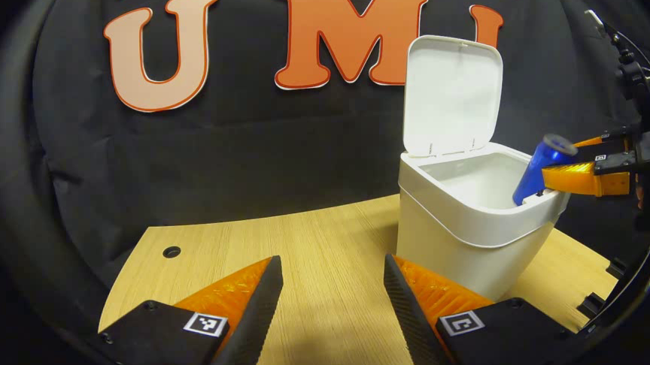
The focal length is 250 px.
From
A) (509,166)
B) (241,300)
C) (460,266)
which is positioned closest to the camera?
(241,300)

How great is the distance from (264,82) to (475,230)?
1.514 ft

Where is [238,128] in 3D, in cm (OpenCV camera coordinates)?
(-18.8, -13.1, 48.7)

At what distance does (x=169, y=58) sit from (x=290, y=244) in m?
0.555

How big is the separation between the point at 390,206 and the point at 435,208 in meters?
0.452

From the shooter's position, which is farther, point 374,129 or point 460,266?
point 374,129

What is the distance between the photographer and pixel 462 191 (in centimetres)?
36.8

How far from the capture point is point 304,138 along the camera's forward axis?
53.5cm

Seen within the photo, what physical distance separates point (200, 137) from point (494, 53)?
0.596 meters

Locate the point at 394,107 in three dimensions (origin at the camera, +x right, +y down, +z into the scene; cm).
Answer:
(17.0, -20.5, 54.3)

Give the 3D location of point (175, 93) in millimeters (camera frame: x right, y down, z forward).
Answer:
(-319, -203, 405)

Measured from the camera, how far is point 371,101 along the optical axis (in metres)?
0.518

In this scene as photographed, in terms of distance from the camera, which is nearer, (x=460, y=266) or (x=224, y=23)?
(x=460, y=266)

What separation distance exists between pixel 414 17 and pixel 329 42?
0.224 metres

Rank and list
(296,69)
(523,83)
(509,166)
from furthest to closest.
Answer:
(523,83) > (296,69) > (509,166)

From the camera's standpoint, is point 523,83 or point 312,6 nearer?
point 312,6

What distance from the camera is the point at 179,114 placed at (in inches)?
17.13

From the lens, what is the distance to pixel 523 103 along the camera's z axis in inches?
23.30

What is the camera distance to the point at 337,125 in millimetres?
536

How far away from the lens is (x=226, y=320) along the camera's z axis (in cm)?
7.1

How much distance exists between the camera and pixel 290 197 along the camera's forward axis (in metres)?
0.623

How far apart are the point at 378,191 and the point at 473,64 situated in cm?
48.0

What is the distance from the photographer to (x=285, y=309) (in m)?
0.396
